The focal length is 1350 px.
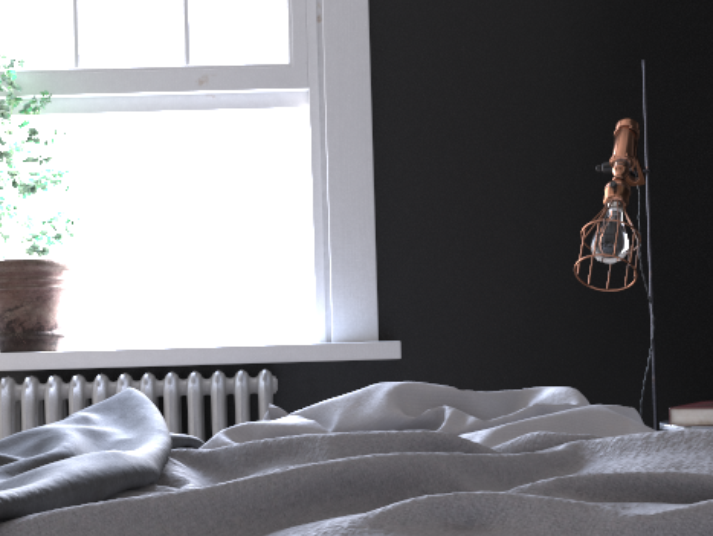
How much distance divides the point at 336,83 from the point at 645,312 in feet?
4.97

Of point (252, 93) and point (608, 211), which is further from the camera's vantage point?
point (252, 93)

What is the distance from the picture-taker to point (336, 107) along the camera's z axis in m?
5.26

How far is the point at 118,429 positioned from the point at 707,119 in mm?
3641

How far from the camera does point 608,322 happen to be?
212 inches

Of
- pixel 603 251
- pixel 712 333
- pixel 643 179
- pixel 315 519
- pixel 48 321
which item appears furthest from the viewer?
pixel 712 333

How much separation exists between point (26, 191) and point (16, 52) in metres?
0.63

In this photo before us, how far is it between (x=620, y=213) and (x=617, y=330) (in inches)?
59.3

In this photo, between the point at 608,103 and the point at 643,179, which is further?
the point at 608,103

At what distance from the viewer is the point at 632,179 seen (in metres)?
4.23

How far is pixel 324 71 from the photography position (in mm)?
5265

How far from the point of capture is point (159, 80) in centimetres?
527

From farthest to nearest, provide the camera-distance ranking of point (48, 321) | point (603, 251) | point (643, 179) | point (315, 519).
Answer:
1. point (48, 321)
2. point (643, 179)
3. point (603, 251)
4. point (315, 519)

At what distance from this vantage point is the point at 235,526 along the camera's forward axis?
1.62m

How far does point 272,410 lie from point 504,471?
860 millimetres

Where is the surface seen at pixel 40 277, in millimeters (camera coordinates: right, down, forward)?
(-1172, 35, 5001)

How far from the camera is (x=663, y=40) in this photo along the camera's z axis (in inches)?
215

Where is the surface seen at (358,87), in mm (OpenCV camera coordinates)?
(5, -691, 5264)

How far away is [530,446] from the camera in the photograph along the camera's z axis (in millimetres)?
2136

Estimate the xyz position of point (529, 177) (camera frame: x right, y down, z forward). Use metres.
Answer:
(0.68, -0.35, 5.41)

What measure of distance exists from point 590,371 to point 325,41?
5.43ft

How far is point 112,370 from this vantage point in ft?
17.4

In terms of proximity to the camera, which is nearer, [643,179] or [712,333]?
[643,179]
